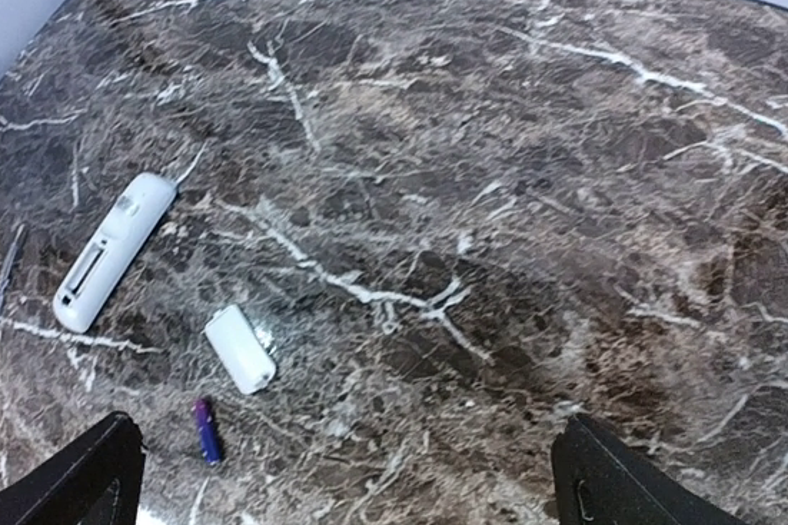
How far is the small white battery cover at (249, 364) laterally from where the fingertips are? In inches, please. Count right as positive.
-2.5
Lateral offset, tool tip to the white remote control at (148, 198)? In inches, please. Use signs: + is right.
-6.3
